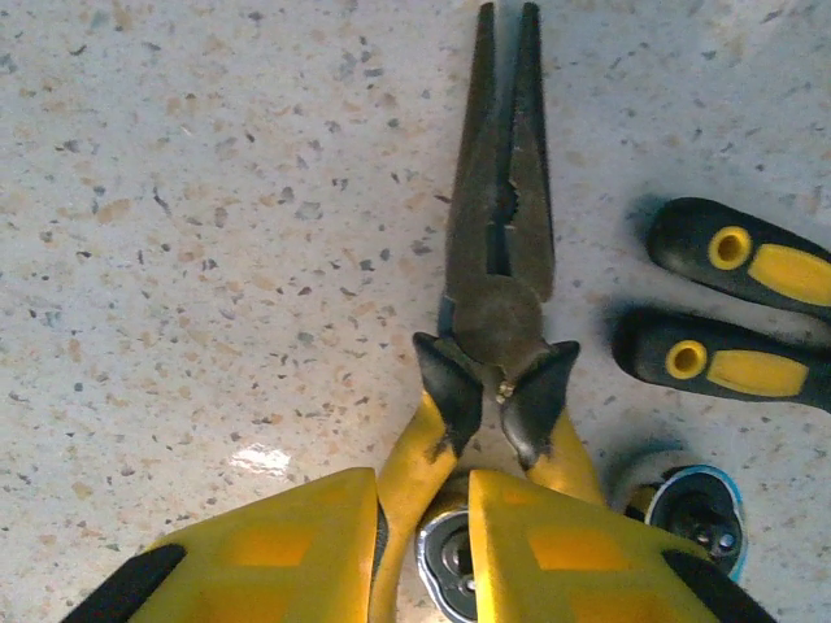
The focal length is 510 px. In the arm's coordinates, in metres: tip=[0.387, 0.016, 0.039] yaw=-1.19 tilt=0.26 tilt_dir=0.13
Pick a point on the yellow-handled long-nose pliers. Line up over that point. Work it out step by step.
Yellow-handled long-nose pliers: pixel (500, 300)
Where the gripper would land: (418, 458)
Error right in the picture ≈ 0.017 m
Error up in the picture ≈ 0.034 m
Picture right, in the arm's axes = (cos(yaw), sin(yaw)) = (cos(-1.19), sin(-1.19)) = (0.372, -0.928)
Picture up, in the arm's axes = (-sin(yaw), cos(yaw)) = (0.928, 0.372)
Move = error right · picture right + error up · picture up = 0.017 · (0.372, -0.928) + 0.034 · (0.928, 0.372) = (0.038, -0.003) m
New position = tip + move = (0.387, 0.016) + (0.038, -0.003) = (0.425, 0.013) m
Length of the move = √(0.038² + (-0.003)²) = 0.038 m
Lined up to begin with (within 0.02 m)? 0.038 ≥ 0.02, so no
